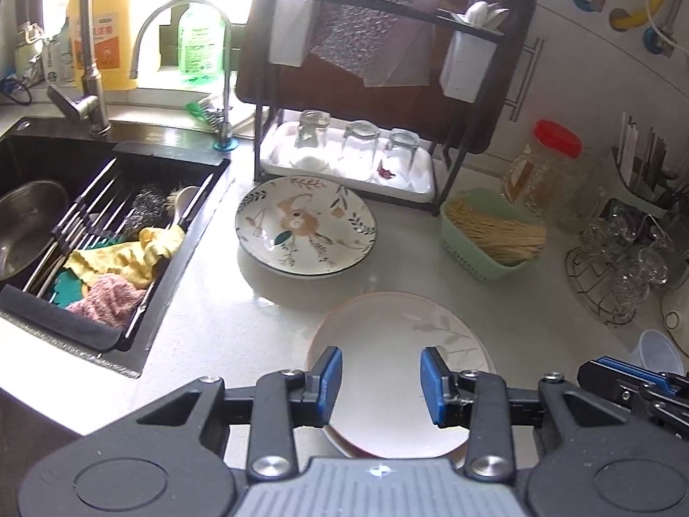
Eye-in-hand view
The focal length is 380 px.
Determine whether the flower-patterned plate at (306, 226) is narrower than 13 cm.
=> no
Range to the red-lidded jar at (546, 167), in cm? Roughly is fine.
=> 54 cm
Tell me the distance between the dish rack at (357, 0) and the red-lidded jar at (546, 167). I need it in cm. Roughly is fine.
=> 38 cm
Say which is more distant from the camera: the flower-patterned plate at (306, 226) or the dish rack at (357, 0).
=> the flower-patterned plate
